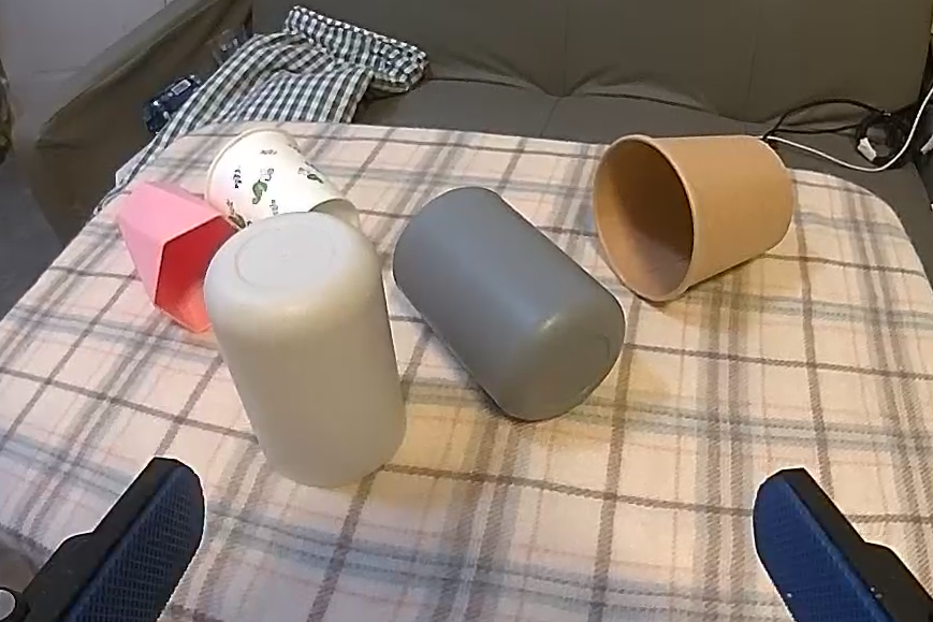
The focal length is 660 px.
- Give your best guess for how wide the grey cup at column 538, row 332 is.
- Maybe 6.6 centimetres.
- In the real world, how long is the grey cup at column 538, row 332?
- 11.7 centimetres or so.
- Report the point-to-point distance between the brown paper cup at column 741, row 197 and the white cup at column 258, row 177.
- I get 26.6 centimetres.
